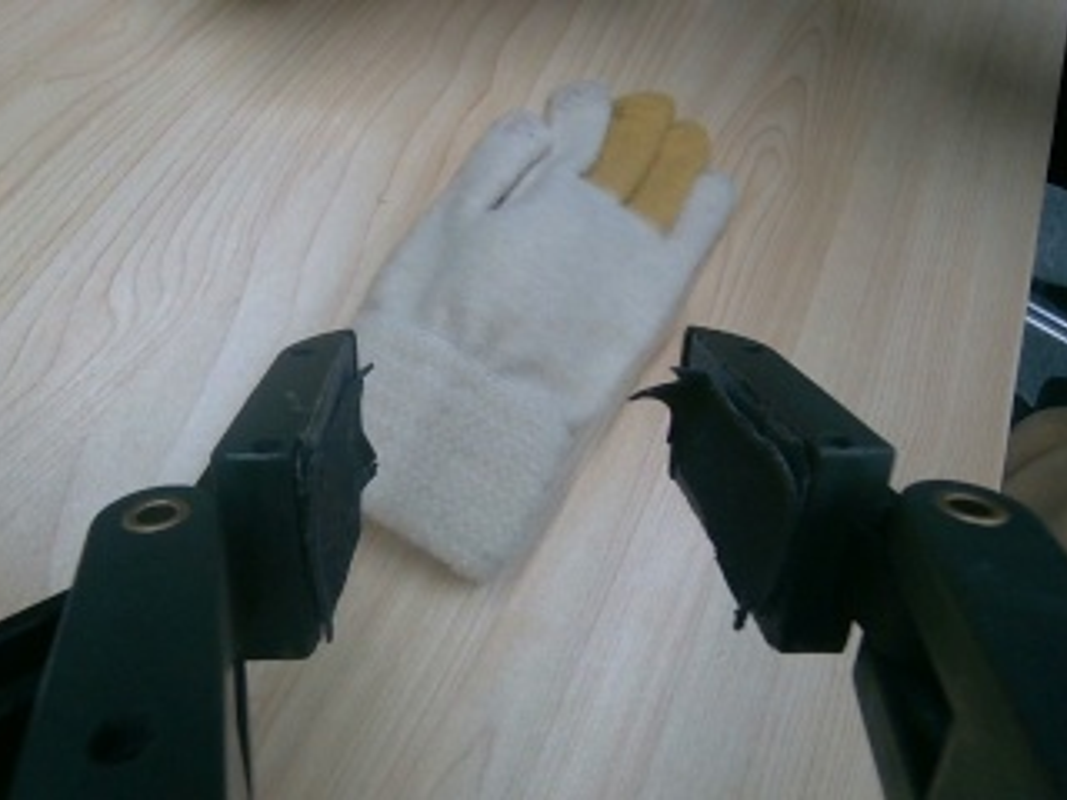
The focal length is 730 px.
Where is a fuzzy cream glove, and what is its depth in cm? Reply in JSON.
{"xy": [525, 298], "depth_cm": 23.8}
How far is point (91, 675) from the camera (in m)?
0.055
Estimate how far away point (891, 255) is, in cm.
28.4
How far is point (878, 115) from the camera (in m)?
0.319
